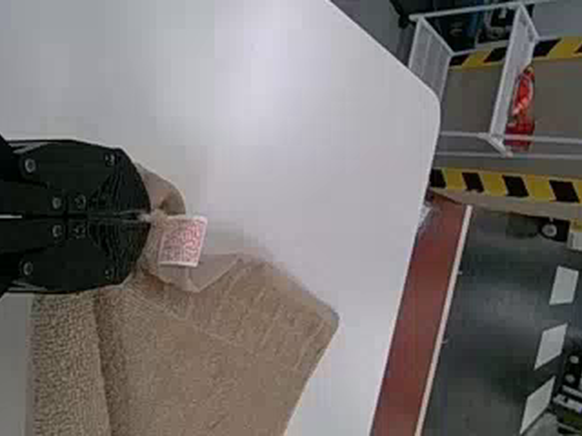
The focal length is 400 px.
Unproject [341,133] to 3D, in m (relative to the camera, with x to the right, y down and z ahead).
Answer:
(0.046, -0.079, 0.368)

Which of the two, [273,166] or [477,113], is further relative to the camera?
[477,113]

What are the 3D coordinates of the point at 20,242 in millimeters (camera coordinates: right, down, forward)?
(-86, 8, 122)

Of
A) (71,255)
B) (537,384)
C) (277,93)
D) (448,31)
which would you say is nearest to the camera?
(71,255)

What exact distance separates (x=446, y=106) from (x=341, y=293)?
1927 millimetres

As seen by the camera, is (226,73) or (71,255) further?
(226,73)

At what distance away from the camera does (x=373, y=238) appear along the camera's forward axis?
1.431ft

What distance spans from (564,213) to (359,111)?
2.202m

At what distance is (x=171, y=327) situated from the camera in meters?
0.267

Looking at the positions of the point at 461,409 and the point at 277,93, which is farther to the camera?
the point at 461,409

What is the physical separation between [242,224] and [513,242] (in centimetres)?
409.4

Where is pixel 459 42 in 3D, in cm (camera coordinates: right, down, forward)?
(89.7, -93.8, 210.8)

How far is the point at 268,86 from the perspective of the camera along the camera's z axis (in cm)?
29.8

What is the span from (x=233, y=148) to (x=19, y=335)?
0.173 meters

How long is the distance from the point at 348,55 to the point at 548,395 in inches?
311.23

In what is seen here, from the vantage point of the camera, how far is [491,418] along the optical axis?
4.210 m

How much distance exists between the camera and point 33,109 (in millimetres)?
193

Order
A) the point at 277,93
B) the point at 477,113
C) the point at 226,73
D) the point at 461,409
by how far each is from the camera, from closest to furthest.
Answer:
the point at 226,73
the point at 277,93
the point at 477,113
the point at 461,409

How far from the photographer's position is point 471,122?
1.956 metres

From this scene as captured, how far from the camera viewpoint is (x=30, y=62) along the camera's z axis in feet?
0.617

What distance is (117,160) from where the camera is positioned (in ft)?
0.560

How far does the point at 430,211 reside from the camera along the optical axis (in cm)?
201.5

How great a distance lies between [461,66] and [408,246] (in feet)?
6.183
